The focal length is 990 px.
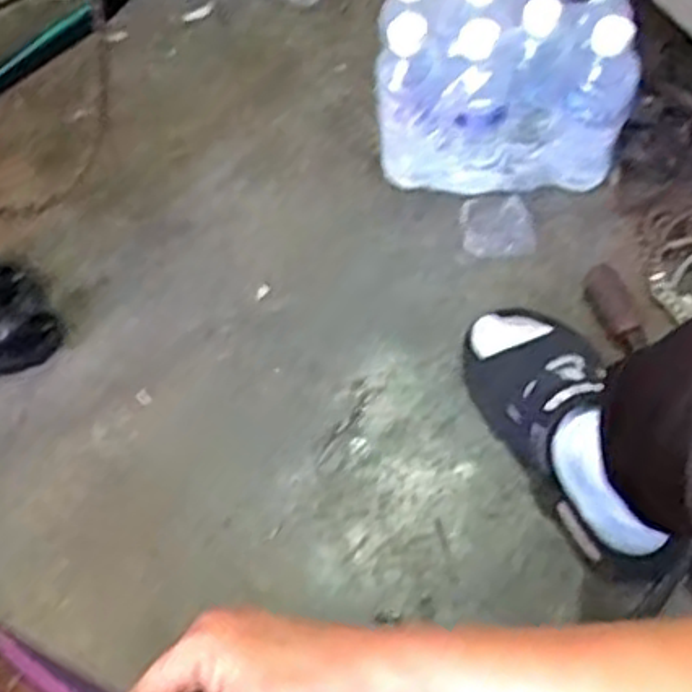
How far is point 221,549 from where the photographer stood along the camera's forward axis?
0.89 meters

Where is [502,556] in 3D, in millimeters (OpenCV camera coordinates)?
(138, 185, 877)

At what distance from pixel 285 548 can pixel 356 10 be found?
0.62 meters

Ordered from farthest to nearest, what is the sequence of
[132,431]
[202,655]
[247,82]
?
[247,82] > [132,431] > [202,655]

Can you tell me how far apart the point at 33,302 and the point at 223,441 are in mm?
234

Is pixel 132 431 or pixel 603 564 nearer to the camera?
pixel 603 564

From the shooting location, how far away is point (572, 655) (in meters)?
0.41

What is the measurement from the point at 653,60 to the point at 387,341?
459 mm

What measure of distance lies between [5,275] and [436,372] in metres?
0.44

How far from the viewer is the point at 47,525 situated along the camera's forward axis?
2.954 ft

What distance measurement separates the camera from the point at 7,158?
3.384 feet

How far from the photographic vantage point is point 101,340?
3.226ft

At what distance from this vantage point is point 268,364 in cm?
97.1

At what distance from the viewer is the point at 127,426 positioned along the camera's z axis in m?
0.94

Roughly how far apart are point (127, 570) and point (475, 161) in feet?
1.66

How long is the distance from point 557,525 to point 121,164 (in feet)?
1.91

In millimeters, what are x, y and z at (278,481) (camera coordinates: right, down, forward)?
(-62, 124, 919)

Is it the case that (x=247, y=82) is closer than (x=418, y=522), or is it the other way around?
(x=418, y=522)

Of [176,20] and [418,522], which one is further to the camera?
[176,20]

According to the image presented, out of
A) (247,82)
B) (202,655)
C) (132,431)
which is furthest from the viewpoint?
(247,82)

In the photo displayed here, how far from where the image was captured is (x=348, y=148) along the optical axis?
101.4 cm

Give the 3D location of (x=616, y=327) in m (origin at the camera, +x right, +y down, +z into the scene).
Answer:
(0.258, -0.018, 0.935)

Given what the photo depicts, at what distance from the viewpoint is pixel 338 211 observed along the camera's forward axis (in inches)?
40.06
